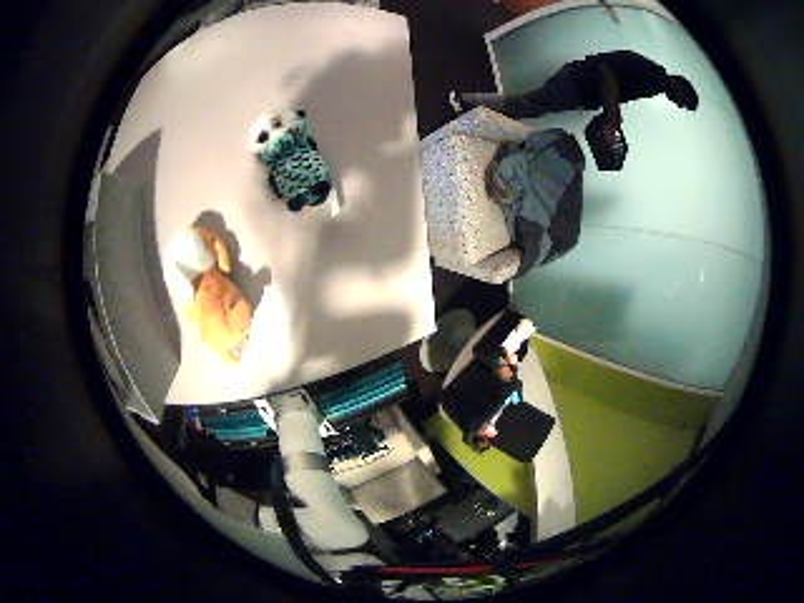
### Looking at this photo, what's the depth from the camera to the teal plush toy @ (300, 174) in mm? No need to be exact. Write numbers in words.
One hundred ninety millimetres

